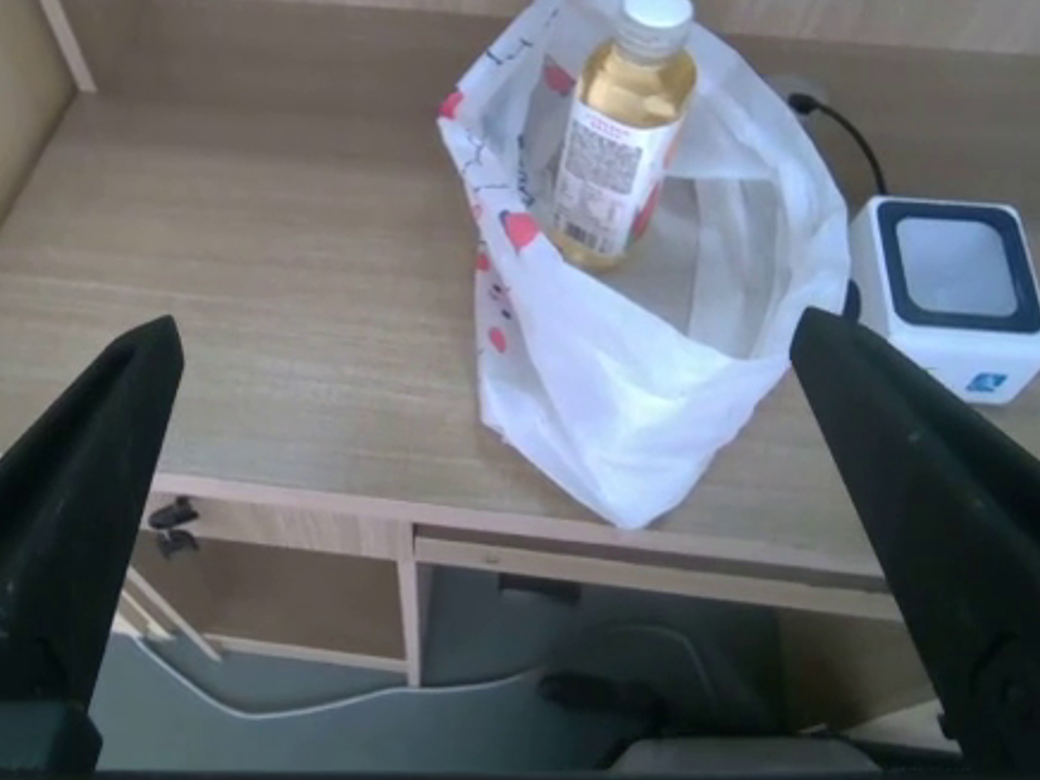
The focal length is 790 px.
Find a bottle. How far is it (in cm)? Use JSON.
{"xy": [635, 84], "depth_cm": 40.8}
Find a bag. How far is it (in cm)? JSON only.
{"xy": [630, 356], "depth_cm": 35.4}
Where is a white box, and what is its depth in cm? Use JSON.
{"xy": [948, 292], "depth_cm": 43.7}
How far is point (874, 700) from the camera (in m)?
0.807
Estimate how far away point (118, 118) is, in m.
0.591
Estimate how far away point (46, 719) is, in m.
0.066
